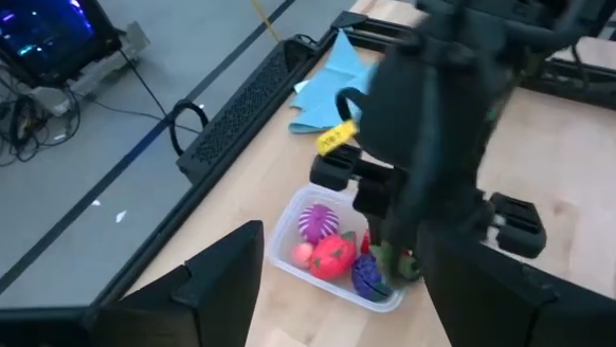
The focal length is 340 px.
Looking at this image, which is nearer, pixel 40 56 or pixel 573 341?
pixel 573 341

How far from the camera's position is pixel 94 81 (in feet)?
7.123

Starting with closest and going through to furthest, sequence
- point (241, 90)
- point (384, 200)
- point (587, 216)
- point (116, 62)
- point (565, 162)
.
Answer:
point (384, 200)
point (587, 216)
point (565, 162)
point (241, 90)
point (116, 62)

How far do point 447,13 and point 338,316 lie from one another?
1.202 feet

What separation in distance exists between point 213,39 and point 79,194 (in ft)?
4.252

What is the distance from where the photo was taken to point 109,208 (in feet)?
5.465

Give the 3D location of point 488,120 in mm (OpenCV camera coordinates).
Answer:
(80, -24, 151)

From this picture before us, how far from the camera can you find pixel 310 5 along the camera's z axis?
7.973 ft

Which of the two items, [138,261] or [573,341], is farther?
[138,261]

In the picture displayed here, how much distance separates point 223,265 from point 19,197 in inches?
89.93

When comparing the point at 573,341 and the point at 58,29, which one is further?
the point at 58,29

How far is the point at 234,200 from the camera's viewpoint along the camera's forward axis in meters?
0.535

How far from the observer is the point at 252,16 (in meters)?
2.453

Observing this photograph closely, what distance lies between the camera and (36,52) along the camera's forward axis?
194.7 cm

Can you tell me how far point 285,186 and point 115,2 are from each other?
307.7 centimetres

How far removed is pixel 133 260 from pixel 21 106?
7.300ft

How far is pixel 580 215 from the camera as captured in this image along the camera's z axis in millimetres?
450

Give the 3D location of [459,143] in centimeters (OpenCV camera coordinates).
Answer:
(7.1, -1.4, 15.8)

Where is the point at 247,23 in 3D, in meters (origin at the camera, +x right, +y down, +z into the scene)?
(-0.425, -1.048, 2.409)

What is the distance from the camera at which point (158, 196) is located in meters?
1.664

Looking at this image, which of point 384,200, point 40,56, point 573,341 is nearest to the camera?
point 573,341

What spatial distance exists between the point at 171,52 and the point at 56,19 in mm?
636

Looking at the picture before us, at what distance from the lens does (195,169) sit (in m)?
0.948
